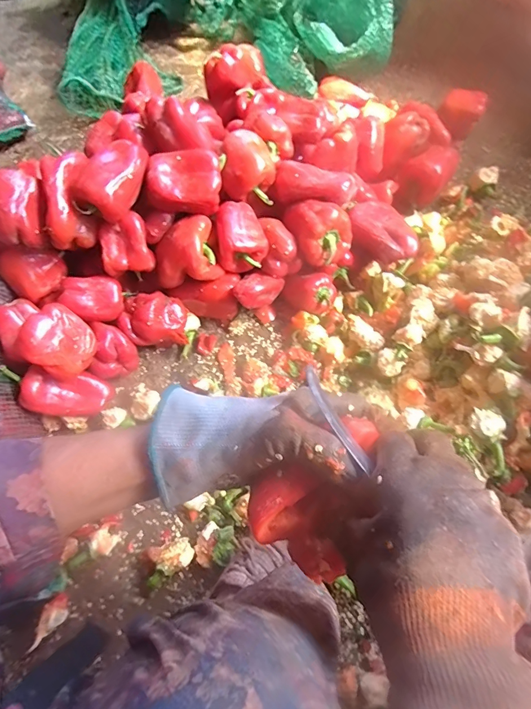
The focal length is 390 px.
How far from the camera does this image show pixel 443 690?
0.16 m

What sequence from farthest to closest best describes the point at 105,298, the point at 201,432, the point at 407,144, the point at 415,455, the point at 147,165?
the point at 407,144
the point at 105,298
the point at 147,165
the point at 201,432
the point at 415,455

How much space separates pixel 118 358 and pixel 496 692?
49.9cm

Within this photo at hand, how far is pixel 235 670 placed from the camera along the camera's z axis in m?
0.15

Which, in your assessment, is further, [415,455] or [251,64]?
[251,64]

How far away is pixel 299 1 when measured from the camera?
2.104 feet

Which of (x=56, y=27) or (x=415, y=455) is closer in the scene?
(x=415, y=455)

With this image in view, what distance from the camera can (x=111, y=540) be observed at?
0.49m

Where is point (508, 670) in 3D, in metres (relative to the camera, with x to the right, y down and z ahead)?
(0.103, 0.135, 0.167)

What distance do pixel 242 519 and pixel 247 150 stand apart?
1.554 feet

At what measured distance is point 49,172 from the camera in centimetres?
43.3

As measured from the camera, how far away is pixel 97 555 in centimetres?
47.8

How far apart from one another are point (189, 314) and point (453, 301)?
1.245 feet

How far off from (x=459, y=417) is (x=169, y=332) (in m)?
0.41

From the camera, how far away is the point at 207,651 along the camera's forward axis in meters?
0.16

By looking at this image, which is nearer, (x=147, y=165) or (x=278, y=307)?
(x=147, y=165)

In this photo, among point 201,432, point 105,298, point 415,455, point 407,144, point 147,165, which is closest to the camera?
point 415,455

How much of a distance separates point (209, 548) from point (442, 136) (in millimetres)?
717

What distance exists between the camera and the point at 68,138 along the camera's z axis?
2.237ft

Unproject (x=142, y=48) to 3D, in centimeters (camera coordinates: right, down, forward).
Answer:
(-20.5, -51.0, 65.6)

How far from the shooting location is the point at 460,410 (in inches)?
20.12

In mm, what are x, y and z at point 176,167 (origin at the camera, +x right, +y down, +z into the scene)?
(-110, -229, 483)
